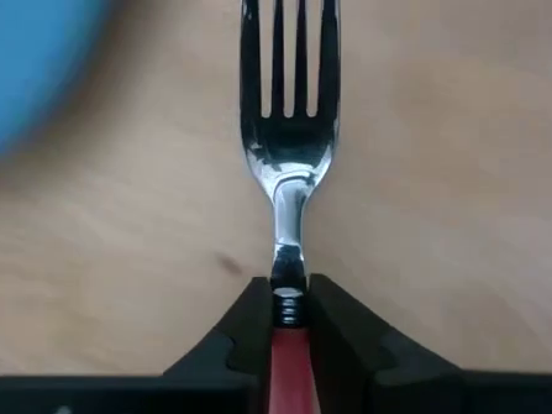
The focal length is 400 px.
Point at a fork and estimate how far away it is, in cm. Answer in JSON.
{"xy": [289, 142], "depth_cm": 10.3}
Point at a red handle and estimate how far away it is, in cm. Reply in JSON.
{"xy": [295, 399], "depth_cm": 9.0}
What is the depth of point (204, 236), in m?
0.122
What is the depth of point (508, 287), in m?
0.108
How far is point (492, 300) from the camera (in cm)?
10.8
